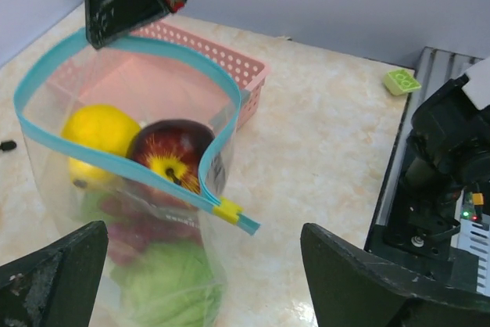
Suppose a bug flipped the camera feed horizontally. Would the yellow fruit at pixel (96, 134) then show up to the left or right of the yellow slider at pixel (227, 210)?
right
After turning the printed photo 180 degrees, which side of the yellow fruit at pixel (96, 134) is the dark red apple at pixel (171, 150) on, right or left?
left
After rotating the image 180 degrees, would the yellow slider at pixel (227, 210) be shown higher than the dark red apple at pixel (171, 150)?
yes
